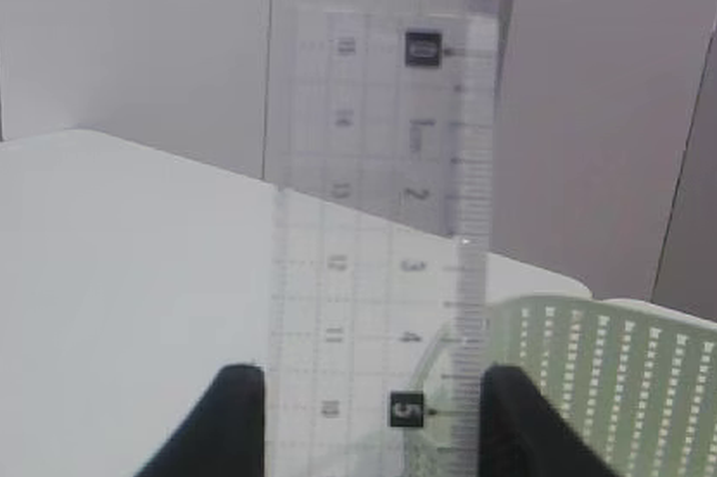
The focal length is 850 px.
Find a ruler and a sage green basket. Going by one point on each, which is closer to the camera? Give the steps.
Ruler: pixel (382, 215), depth ≈ 11.6 cm
Sage green basket: pixel (693, 407), depth ≈ 37.9 cm
Depths: 11.6 < 37.9
Answer: ruler
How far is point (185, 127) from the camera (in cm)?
106.9
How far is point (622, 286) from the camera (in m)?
1.805
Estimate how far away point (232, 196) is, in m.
0.765
